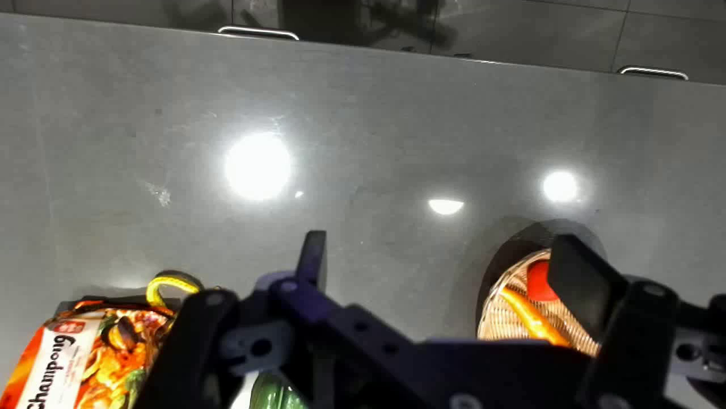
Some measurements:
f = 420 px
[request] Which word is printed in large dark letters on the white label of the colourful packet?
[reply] Champong
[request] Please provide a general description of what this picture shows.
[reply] The picture shows a grey countertop seen from above, with a colourful food packet at the lower left, a wicker basket holding red and orange items at the lower right, and dark gripper parts in the foreground.
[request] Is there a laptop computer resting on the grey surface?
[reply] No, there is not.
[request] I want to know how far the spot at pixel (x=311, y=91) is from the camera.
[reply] 42.4 centimeters
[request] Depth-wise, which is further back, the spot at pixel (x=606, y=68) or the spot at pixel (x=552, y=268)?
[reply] the spot at pixel (x=606, y=68)
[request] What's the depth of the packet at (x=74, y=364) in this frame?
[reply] 43.2 centimeters
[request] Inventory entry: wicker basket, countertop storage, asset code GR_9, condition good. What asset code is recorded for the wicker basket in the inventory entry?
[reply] GR_9
